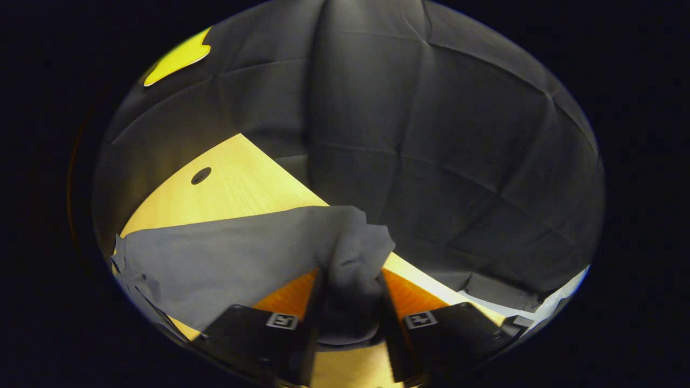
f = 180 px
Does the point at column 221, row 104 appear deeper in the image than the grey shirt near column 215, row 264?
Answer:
yep
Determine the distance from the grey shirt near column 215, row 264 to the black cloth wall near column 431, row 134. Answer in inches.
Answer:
18.8 in
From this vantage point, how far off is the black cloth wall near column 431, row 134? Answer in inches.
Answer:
13.7 in
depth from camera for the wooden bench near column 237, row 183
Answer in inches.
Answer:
9.9 in
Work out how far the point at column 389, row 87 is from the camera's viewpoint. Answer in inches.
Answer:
12.1 in
